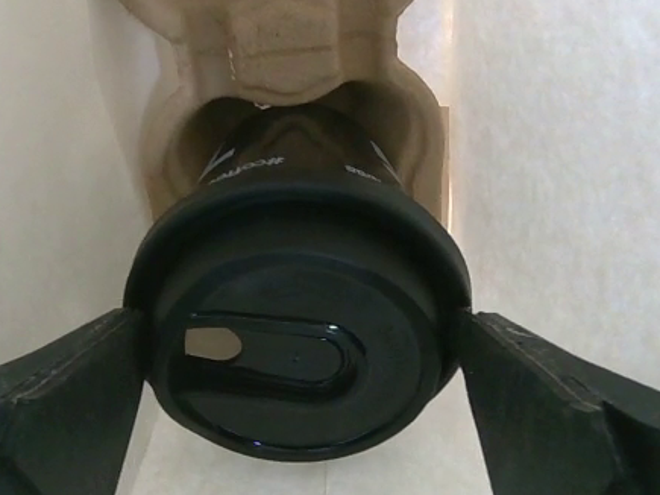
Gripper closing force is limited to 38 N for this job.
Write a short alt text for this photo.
A gripper holds a black lidded cup beside a brown molded cup carrier.

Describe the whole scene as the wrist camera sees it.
Two dark gripper fingers are on either side of a cup with a black plastic lid. Behind it is a brown molded carrier with a rounded opening, and the surrounding surfaces are pale.

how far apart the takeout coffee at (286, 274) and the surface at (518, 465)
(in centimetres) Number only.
5.8

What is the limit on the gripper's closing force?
38 N

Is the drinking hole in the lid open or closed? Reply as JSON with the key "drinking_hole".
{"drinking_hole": "open"}

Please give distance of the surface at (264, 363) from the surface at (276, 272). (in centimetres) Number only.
2.7

